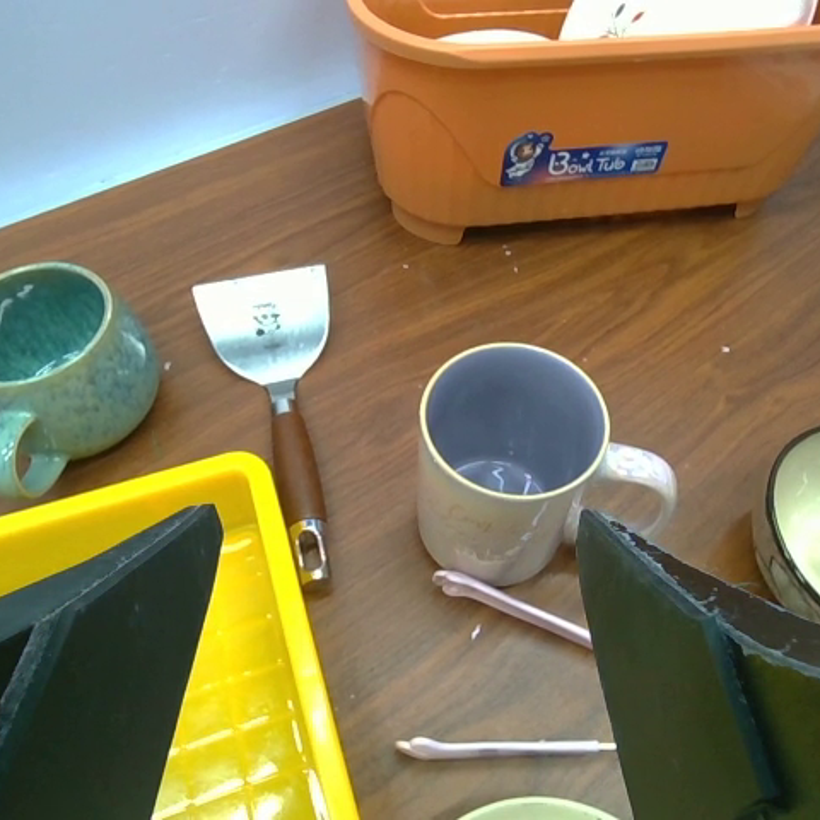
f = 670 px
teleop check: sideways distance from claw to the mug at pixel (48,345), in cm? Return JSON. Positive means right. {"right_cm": -23.9}
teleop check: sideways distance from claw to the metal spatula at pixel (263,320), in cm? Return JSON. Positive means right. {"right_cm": -10.5}
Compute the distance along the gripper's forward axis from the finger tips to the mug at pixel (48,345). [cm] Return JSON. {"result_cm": 23.9}
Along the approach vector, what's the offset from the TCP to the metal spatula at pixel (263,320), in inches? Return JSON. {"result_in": 10.7}
